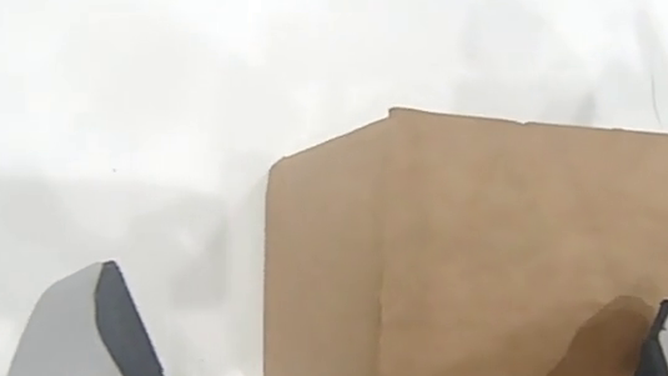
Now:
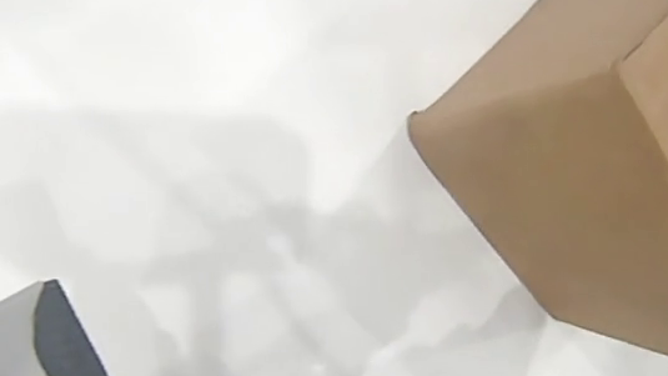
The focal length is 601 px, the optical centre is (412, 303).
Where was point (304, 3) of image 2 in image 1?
[250, 186]
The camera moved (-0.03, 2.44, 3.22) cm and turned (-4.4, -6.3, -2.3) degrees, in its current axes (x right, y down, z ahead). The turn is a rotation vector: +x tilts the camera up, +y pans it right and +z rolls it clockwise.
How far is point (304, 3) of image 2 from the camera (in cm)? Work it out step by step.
Match in image 1: (250, 186)
Lens distortion: small
Without the rotation = (250, 186) rotated by (4.4, 6.3, 2.3) degrees = (323, 135)
Parallax in y = 135 - 3 = 132 px
Pixels from centre = 135 - 303 = -168 px
Depth = (focal length * move down - pixels from centre * move ahead) / parallax = (601 * 2.44 - (-168) * 3.22) / 132 = (1466.44 - (-540.96)) / 132 = 2007.4 / 132 = 15.2 cm
